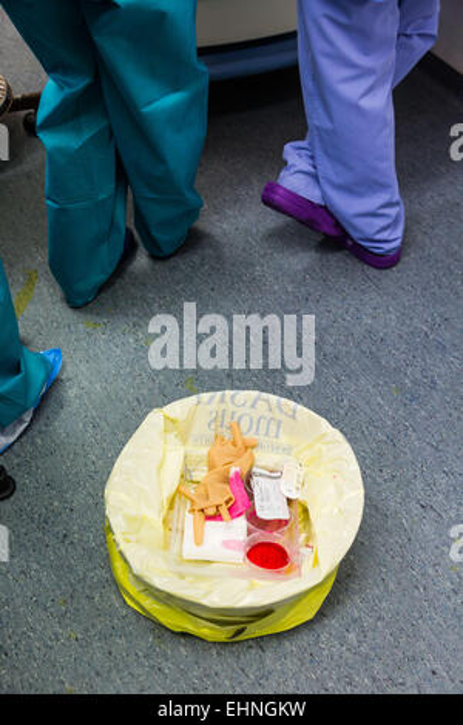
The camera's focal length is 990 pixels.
| point (340, 344)-point (88, 82) closer to camera | point (88, 82) |
| straight-line distance the printed label on bag located at (269, 499) to point (281, 241) | 0.79 m |
| nearer item, the printed label on bag located at (269, 499) vs point (281, 241) | the printed label on bag located at (269, 499) |
